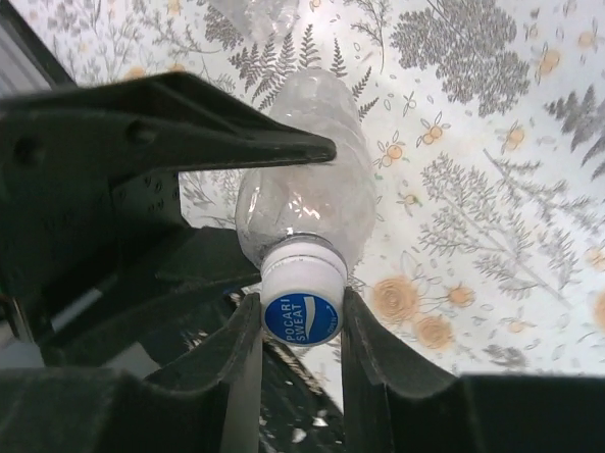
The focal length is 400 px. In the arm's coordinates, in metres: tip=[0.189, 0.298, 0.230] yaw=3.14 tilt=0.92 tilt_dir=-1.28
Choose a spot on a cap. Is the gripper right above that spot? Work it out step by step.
Cap: at (303, 272)
Going straight down, the gripper lands at: (305, 300)
Gap right in the picture ≈ 0.006 m
Gap up in the picture ≈ 0.011 m
Picture right, in the arm's axes = (cos(yaw), sin(yaw)) = (cos(3.14), sin(3.14)) = (-1.000, 0.002)
Picture up, in the arm's axes = (-sin(yaw), cos(yaw)) = (-0.002, -1.000)
Move = gap right × picture right + gap up × picture up = 0.006 × (-1.000, 0.002) + 0.011 × (-0.002, -1.000) = (-0.006, -0.011) m
New position = tip + move = (0.189, 0.298) + (-0.006, -0.011) = (0.183, 0.287) m
Length of the move = √((-0.006)² + (-0.011)²) = 0.013 m
Lined up (within 0.02 m)? 0.013 < 0.02, so yes
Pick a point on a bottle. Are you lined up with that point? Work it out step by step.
Bottle: at (305, 216)
Going straight down, the gripper lands at: (305, 300)
Gap right in the picture ≈ -0.002 m
Gap up in the picture ≈ 0.031 m
Picture right, in the arm's axes = (cos(yaw), sin(yaw)) = (cos(3.14), sin(3.14)) = (-1.000, 0.002)
Picture up, in the arm's axes = (-sin(yaw), cos(yaw)) = (-0.002, -1.000)
Move = gap right × picture right + gap up × picture up = -0.002 × (-1.000, 0.002) + 0.031 × (-0.002, -1.000) = (0.002, -0.031) m
New position = tip + move = (0.189, 0.298) + (0.002, -0.031) = (0.191, 0.267) m
Length of the move = √(0.002² + (-0.031)²) = 0.031 m
Lined up (within 0.02 m)? 0.031 ≥ 0.02, so no
